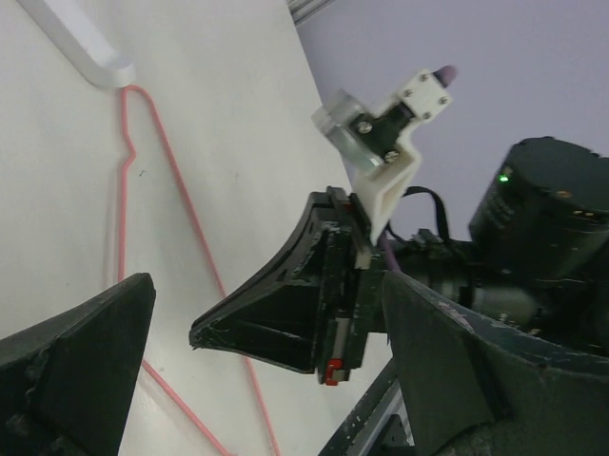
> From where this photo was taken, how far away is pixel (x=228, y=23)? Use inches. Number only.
22
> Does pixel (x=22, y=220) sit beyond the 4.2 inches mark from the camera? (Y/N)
Y
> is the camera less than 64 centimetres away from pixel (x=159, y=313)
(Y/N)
Y
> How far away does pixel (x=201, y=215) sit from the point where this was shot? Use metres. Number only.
0.38
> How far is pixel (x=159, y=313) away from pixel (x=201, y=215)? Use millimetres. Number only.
110
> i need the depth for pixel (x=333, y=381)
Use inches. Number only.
9
